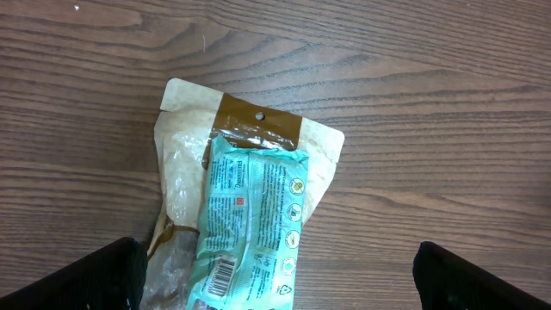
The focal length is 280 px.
Determine whether the teal packet located at column 244, row 272 is within 9 inches of the end-effector fingertips. Reply YES or NO. Answer: YES.
From the wrist camera's point of view, how high or low is the barcode located at column 222, row 272 relative to the gripper's aim, in inches? Just the number. Positive means up. Answer: -3.5
how far is the barcode located at column 222, row 272 in front of gripper along the direction its pointing
Use inches. Just the number. Answer: 2.7
Which way is the barcode located at column 222, row 272 from the fingertips, left or right, and how far, in inches? Just the number. Use signs: + is right. Answer: -1.5
